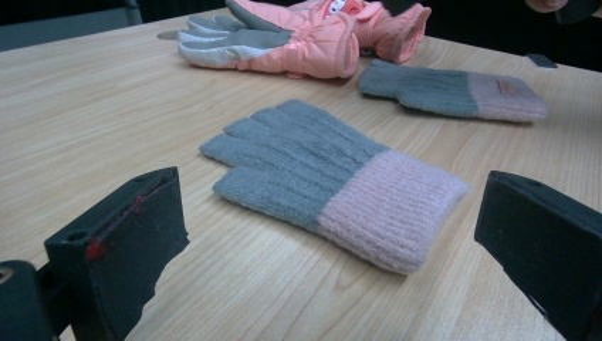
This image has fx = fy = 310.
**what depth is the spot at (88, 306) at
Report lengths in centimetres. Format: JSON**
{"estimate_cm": 5.7}

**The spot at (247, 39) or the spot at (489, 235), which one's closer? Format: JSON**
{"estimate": "spot at (489, 235)"}

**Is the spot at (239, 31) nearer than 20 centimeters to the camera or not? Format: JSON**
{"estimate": false}

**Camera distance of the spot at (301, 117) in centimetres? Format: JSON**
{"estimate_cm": 23.5}

